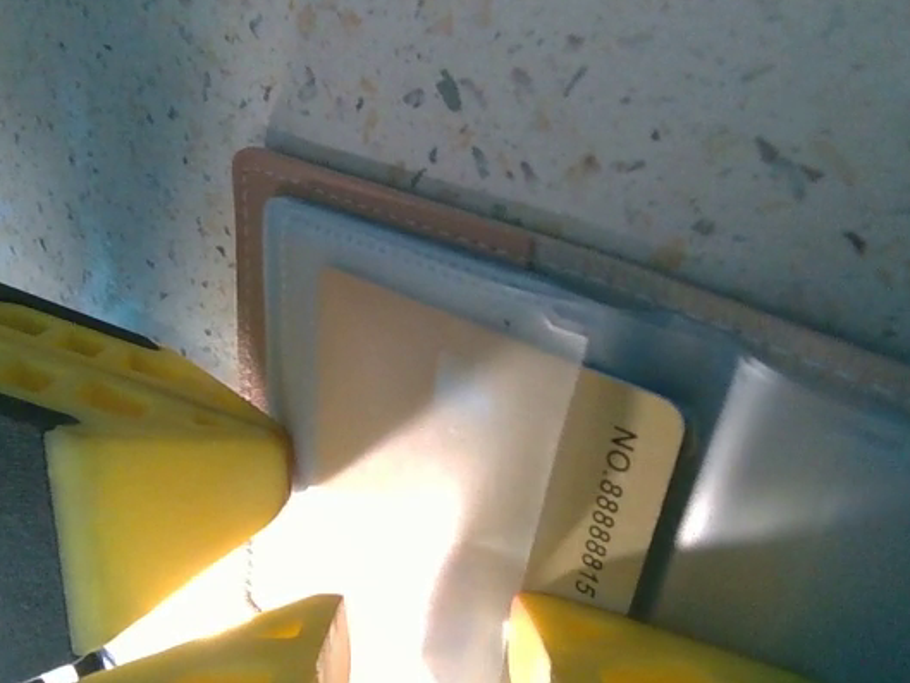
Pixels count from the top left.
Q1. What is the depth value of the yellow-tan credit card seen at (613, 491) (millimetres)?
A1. It's 76 mm away.

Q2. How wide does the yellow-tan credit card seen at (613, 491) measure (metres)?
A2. About 0.013 m, judging by the image.

